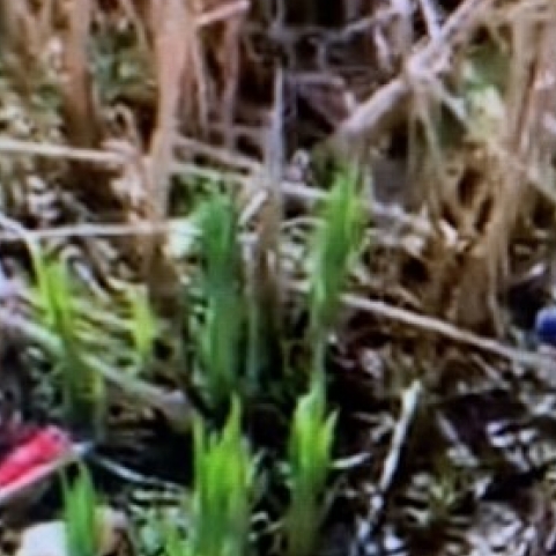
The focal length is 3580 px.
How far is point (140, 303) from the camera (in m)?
2.735
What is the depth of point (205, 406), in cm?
270.6
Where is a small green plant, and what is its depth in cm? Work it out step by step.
Position in the image: (222, 301)
Endpoints: (220, 194), (222, 405)
Size in pixels = sqrt((222 - 220)^2 + (405 - 194)^2) = 211 px
Actual size ≈ 15.6 cm
Depth = focal length * actual size / size in pixels = 3580 * 15.6 / 211 = 264.7 cm
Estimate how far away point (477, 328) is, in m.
2.797
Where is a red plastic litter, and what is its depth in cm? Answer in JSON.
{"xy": [29, 457], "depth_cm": 269.9}
